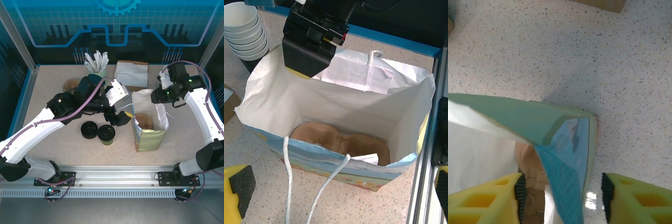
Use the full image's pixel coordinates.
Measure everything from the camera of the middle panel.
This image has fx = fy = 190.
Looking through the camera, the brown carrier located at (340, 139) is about 17.4 inches away.
